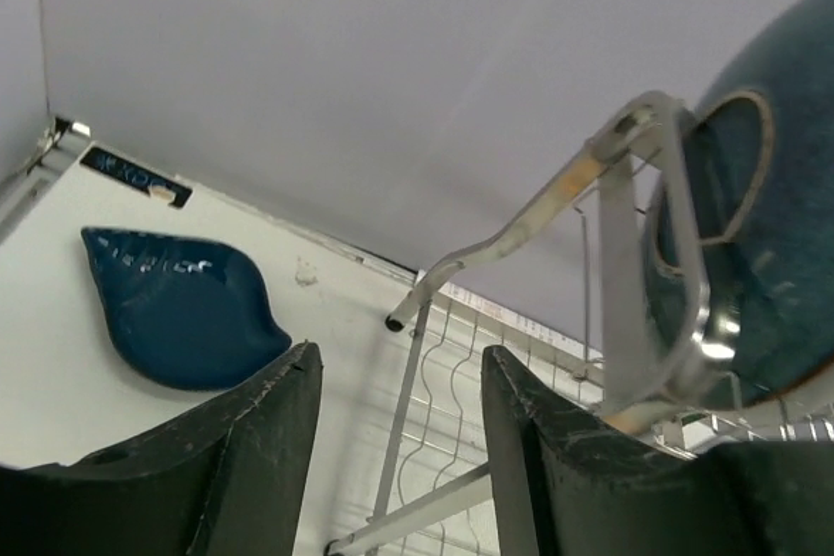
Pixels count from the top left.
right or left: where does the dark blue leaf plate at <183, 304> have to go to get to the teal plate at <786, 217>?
Right
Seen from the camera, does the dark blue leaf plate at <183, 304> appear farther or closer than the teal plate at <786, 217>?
Farther
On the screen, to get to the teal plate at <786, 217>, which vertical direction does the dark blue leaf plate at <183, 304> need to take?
Up
